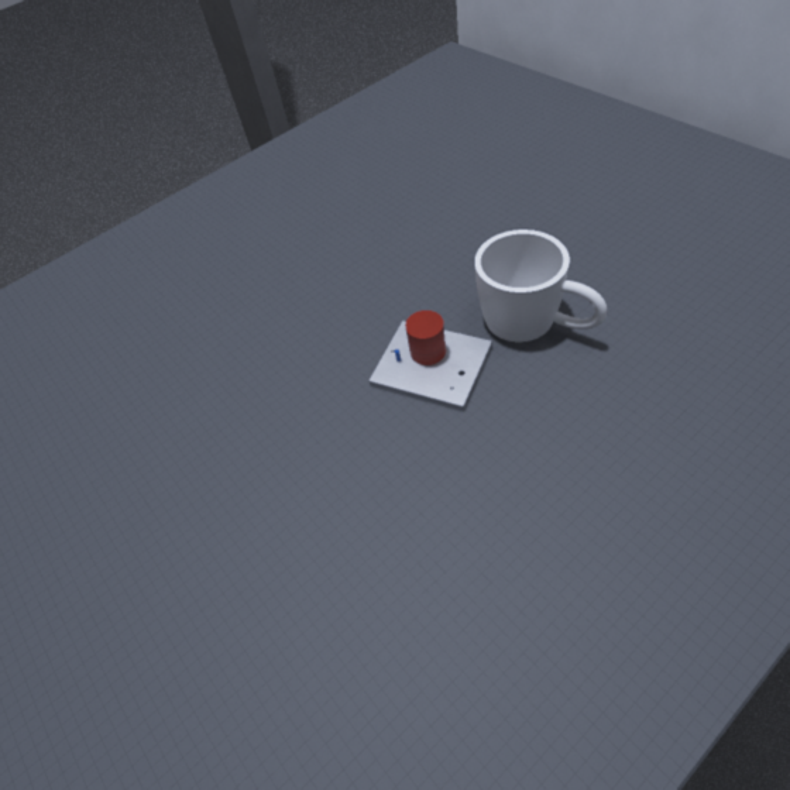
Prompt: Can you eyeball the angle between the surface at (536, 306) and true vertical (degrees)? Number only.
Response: 3

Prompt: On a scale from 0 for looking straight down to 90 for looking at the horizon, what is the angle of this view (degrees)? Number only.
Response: 38

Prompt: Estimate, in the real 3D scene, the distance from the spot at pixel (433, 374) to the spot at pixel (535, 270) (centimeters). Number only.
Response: 14.5

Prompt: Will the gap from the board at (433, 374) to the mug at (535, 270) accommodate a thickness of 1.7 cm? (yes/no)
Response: no

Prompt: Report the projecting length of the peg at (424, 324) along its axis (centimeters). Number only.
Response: 3.8

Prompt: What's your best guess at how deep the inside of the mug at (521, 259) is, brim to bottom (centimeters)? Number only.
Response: 7.0

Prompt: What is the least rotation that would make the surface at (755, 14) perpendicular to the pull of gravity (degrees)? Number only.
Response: 90

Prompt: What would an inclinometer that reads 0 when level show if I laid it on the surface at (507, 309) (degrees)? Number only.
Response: 86

